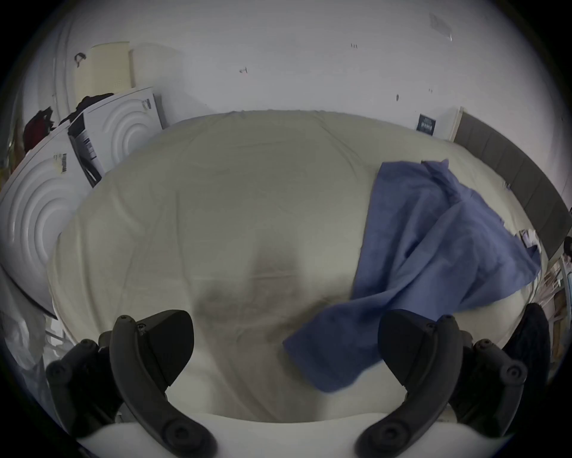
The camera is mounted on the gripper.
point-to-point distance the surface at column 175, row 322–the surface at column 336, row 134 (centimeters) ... 57.0
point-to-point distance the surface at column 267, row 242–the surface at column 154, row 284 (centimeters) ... 16.1
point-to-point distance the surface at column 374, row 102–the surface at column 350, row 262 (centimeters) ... 114.2
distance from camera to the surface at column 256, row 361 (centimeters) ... 12.3
